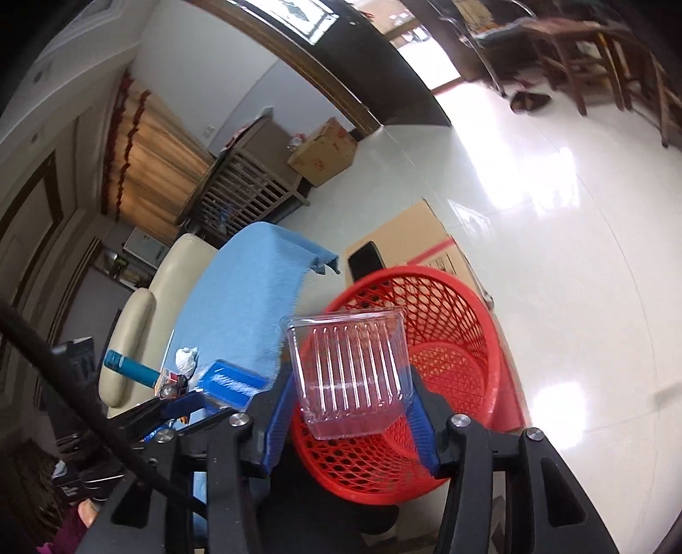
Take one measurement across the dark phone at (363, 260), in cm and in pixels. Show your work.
Real size: about 7.0 cm
Opposite edges: (349, 267), (379, 253)
Size in the image = sqrt((379 - 349)^2 + (267 - 253)^2) = 33 px
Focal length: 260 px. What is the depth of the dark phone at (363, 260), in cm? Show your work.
Depth = focal length * real size / size in the image = 260 * 7.0 / 33 = 55.2 cm
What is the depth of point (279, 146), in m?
2.01
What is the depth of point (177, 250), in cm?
102.5
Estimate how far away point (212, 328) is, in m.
0.49
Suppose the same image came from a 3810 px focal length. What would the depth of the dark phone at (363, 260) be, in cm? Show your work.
Depth = focal length * real size / size in the image = 3810 * 7.0 / 33 = 808.2 cm
